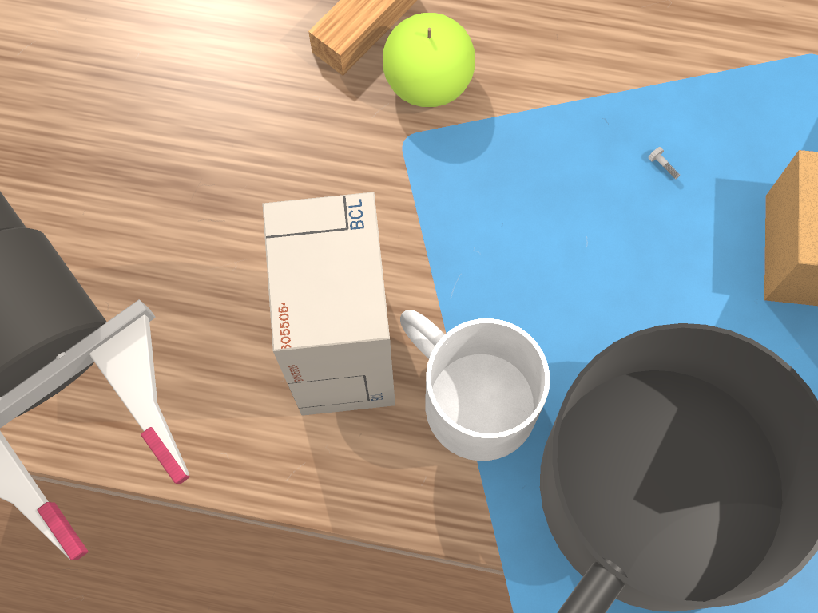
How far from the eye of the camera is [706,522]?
0.74 m

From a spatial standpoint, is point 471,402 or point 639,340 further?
point 471,402

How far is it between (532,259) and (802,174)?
191 millimetres

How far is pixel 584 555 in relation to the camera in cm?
66.7

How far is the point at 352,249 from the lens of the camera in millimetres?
632

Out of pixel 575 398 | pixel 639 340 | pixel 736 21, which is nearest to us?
pixel 639 340

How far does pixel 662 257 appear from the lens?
31.54 inches

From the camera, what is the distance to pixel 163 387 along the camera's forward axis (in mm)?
774

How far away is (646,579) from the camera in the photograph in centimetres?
72.6

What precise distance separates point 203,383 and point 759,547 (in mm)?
391

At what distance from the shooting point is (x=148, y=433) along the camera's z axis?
0.51 meters

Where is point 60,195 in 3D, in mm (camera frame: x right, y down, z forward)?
(-257, -82, 820)

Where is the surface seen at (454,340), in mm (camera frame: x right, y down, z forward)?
(29, 22, 721)

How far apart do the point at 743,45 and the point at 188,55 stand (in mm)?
428

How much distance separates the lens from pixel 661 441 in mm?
755

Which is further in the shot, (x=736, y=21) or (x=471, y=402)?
(x=736, y=21)

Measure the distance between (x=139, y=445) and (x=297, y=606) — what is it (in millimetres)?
694
